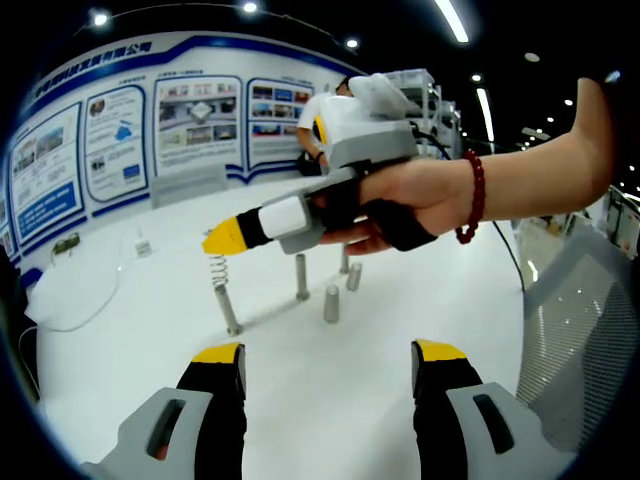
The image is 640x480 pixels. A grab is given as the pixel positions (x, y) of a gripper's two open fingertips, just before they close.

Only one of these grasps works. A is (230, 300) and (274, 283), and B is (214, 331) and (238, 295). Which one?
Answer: B

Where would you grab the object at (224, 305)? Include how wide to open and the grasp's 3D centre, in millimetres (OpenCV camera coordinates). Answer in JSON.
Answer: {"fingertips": [[217, 319], [238, 305]], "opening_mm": 27, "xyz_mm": [-94, 67, 186]}

